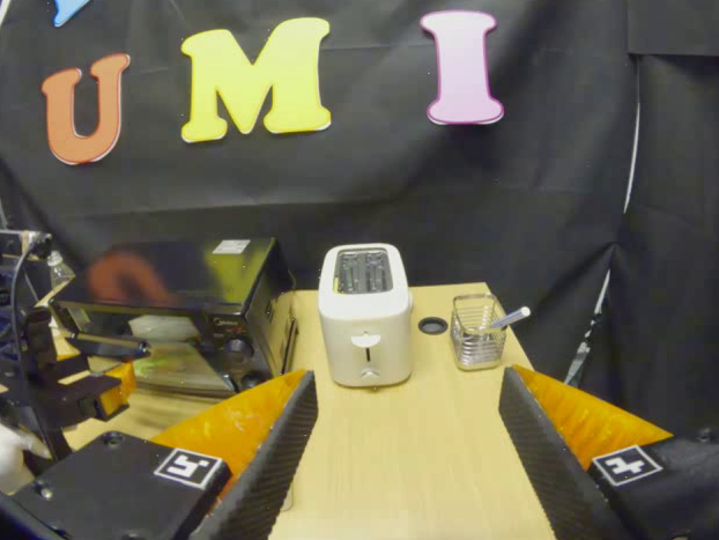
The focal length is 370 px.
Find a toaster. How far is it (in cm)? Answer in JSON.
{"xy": [365, 316], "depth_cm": 43.4}
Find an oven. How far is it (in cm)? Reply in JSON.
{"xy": [175, 293], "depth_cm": 39.5}
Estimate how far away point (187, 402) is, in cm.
42.0
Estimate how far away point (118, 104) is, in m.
0.662
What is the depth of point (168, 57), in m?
0.655
